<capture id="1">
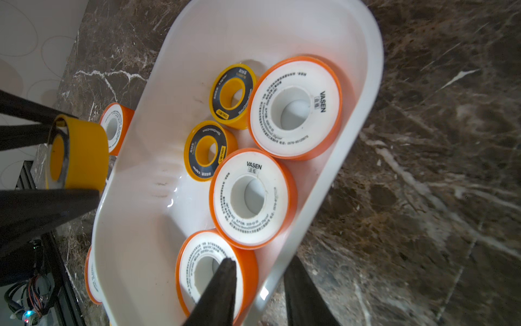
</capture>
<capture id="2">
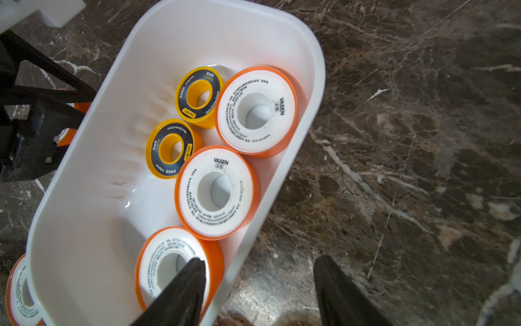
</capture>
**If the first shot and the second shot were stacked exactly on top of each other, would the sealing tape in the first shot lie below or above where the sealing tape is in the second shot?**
Above

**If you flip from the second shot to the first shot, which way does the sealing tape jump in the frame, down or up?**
Up

